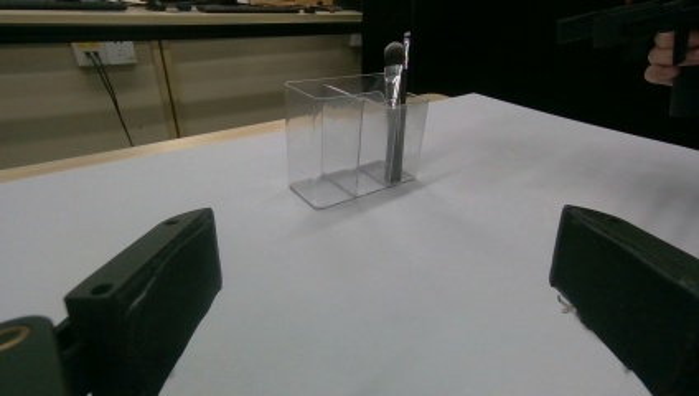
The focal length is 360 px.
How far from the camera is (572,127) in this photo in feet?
1.84

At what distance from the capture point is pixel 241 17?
1106mm

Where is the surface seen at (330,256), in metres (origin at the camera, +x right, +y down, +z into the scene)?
(-0.015, 0.043, 0.267)

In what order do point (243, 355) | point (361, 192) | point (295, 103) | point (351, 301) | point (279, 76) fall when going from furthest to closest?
point (279, 76) → point (361, 192) → point (295, 103) → point (351, 301) → point (243, 355)

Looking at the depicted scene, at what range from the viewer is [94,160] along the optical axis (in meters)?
0.44

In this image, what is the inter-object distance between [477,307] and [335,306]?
0.299ft

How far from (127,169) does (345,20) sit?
117.7 cm

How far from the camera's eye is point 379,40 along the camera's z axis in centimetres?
141.6

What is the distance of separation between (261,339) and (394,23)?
4.574 feet

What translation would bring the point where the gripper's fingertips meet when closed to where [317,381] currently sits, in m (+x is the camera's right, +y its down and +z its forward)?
(-0.026, 0.086, 0.068)

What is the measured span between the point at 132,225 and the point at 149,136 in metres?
1.29

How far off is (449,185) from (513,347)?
199 millimetres

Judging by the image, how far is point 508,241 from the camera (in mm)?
294

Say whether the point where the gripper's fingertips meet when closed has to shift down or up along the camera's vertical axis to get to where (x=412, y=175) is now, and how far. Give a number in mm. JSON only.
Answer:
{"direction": "up", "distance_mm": 31}

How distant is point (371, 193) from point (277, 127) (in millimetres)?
271

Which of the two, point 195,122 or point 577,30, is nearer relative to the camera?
point 577,30

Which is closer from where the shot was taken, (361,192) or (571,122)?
(361,192)

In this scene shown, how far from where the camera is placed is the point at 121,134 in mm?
1317

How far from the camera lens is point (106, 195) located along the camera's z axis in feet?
1.07

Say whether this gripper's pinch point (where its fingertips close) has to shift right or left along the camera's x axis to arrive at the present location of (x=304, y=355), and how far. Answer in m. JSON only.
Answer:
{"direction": "left", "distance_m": 0.035}

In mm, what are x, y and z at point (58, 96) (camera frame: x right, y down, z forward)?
(-950, -332, 1155)

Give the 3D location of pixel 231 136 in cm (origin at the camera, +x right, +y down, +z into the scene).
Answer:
(-17.3, -9.1, 52.0)

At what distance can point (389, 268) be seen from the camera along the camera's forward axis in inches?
10.21

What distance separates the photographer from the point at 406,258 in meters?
0.27

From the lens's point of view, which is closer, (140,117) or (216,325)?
(216,325)

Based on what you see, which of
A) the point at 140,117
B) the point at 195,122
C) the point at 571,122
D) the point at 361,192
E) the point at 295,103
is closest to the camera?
the point at 295,103

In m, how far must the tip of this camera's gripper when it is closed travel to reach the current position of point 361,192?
0.23
